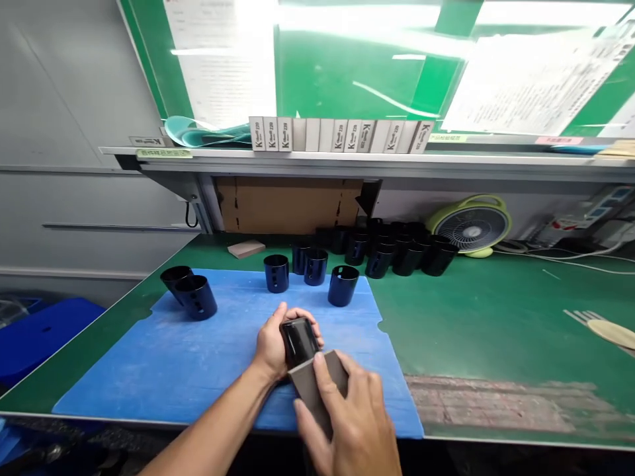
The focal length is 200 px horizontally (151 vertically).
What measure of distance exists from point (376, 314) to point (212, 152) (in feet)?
1.828

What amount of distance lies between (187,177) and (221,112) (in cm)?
25.5

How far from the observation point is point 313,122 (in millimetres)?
361

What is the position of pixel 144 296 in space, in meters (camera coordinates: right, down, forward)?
(-0.412, 0.184, 0.455)

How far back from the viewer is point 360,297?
499 mm

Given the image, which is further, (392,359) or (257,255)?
(257,255)

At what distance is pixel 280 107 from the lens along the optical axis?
0.484 metres

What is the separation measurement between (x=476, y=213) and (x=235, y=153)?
68.5 cm

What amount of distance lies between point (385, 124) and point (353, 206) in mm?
397

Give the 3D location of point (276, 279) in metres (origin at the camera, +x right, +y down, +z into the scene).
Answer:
(-0.094, 0.124, 0.460)

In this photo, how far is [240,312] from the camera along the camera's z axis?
16.88 inches

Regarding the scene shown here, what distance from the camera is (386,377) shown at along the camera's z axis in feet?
1.081

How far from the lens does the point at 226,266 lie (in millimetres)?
593

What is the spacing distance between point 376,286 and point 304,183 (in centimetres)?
47.8

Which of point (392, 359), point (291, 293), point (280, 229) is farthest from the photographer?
point (280, 229)

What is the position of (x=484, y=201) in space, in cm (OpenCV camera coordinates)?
(47.2, -13.8, 62.2)

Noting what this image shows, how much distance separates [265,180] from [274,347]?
2.007 feet

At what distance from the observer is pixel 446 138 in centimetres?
55.5

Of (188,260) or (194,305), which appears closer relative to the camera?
(194,305)

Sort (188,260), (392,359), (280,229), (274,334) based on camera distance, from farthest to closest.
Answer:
1. (280,229)
2. (188,260)
3. (392,359)
4. (274,334)

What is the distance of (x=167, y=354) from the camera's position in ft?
1.076

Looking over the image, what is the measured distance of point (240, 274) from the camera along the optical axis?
0.549m

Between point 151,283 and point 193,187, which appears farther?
point 193,187
